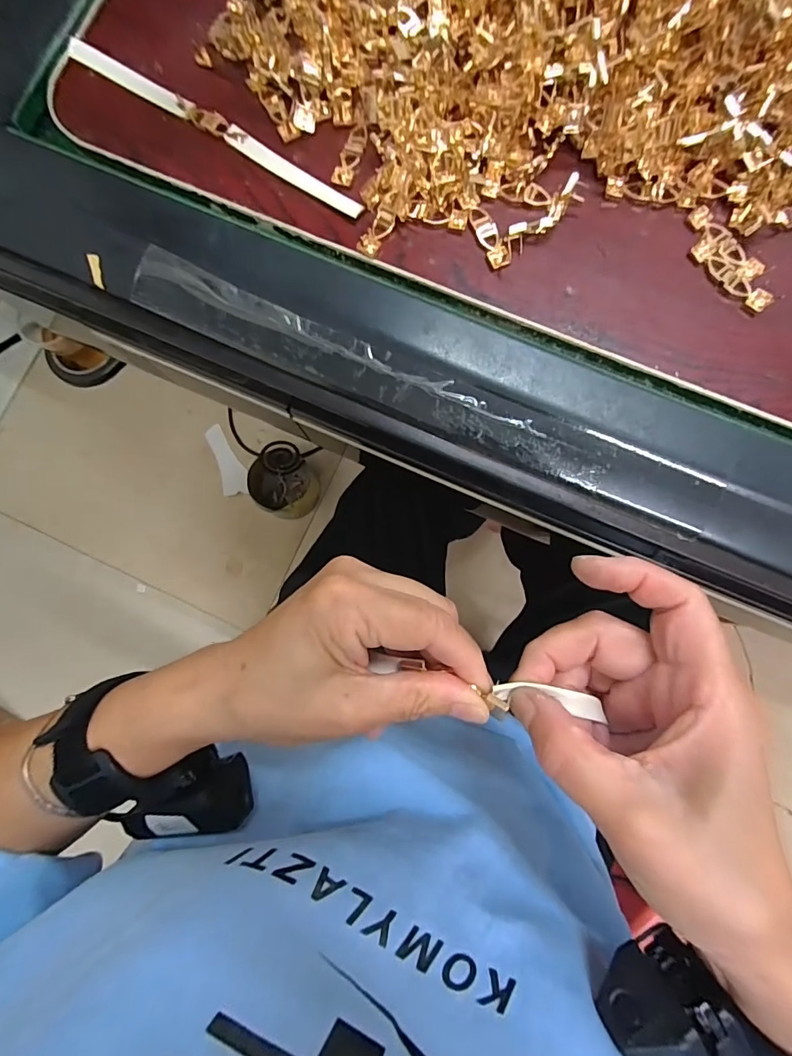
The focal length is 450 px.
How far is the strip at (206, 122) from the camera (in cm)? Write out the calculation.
Edge pixels: (68, 43), (363, 211)
True size ≈ 20.4 cm
Size in pixels = √((363 − 68)² + (211 − 43)²) = 339 px
Depth = focal length × true size / size in pixels = 450 × 20.4 / 339 = 27.1 cm
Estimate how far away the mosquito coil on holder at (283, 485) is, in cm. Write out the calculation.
Edge pixels: (284, 441), (285, 519)
True size ≈ 16.3 cm
Size in pixels = √((285 − 284)² + (519 − 441)²) = 78 px
Depth = focal length × true size / size in pixels = 450 × 16.3 / 78 = 94.0 cm
